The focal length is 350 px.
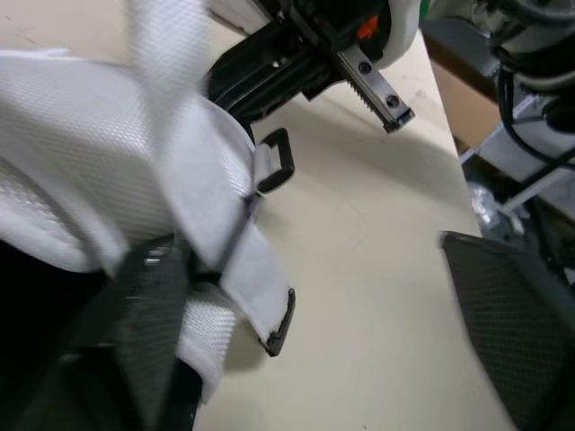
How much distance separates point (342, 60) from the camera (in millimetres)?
159

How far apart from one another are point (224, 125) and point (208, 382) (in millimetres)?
80

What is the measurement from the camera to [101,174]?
8.0cm

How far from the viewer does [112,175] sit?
80mm

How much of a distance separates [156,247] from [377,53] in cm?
15.3

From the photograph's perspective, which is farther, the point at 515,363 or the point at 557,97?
the point at 557,97

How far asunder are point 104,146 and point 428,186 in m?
0.242

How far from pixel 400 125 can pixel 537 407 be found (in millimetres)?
119

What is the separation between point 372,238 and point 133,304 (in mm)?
160

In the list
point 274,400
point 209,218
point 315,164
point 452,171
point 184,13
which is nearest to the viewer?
point 184,13

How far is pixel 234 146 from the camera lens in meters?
0.122

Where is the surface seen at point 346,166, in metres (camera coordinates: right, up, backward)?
(0.039, 0.032, -0.233)

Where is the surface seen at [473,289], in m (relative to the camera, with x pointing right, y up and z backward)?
(0.045, -0.018, -0.085)

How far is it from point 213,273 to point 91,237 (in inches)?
1.20

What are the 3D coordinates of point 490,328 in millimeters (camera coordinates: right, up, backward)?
(45, -25, -77)

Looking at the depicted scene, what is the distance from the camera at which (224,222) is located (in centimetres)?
9.5

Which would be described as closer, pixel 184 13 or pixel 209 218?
pixel 184 13

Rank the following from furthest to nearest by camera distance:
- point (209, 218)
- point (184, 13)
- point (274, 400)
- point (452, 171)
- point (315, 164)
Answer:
point (452, 171), point (315, 164), point (274, 400), point (209, 218), point (184, 13)

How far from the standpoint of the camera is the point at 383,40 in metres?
0.174

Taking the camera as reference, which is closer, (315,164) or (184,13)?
(184,13)

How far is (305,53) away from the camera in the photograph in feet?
0.538

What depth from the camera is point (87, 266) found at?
8.6 cm

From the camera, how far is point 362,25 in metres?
0.154
